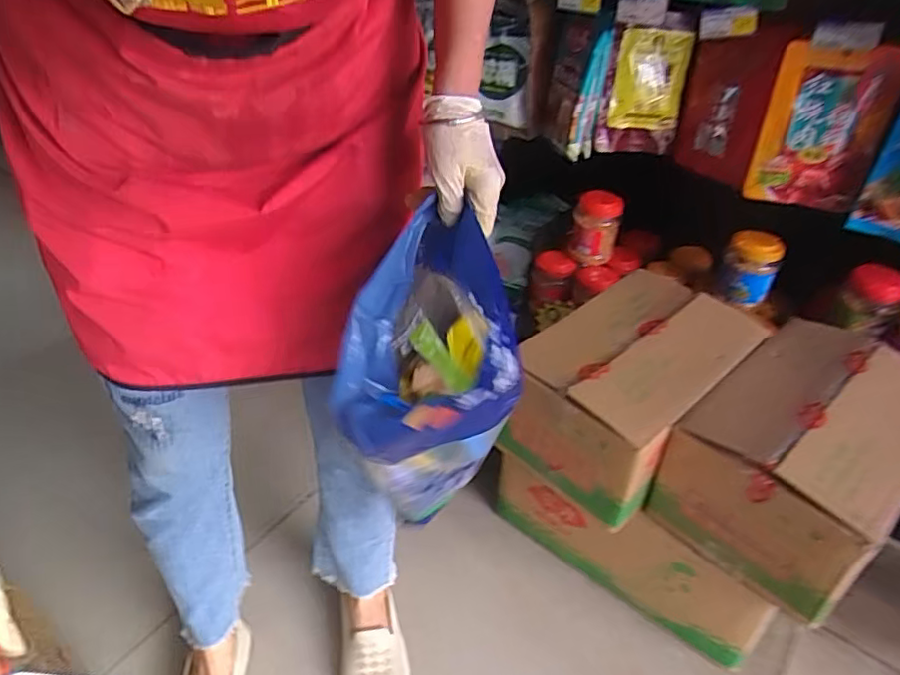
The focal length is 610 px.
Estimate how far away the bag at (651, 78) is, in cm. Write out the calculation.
Edge pixels: (659, 28), (640, 129)
True size ≈ 18.4 cm
Apparent size = √((659 - 640)² + (129 - 28)²) = 103 px
Distance from the camera = focal length · true size / apparent size = 610 · 18.4 / 103 = 109.0 cm
